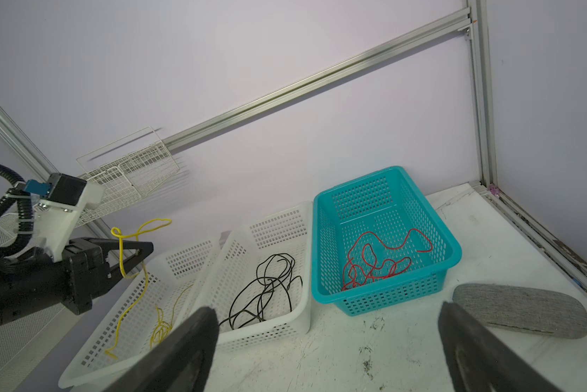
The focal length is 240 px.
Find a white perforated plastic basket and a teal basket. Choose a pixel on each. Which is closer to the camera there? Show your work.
White perforated plastic basket: at (173, 269), depth ~ 76.9 cm
Teal basket: at (379, 203), depth ~ 69.6 cm
Comparison: 69.6 < 76.9
Answer: teal basket
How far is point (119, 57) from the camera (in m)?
0.563
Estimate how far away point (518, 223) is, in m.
0.544
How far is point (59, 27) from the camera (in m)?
0.538
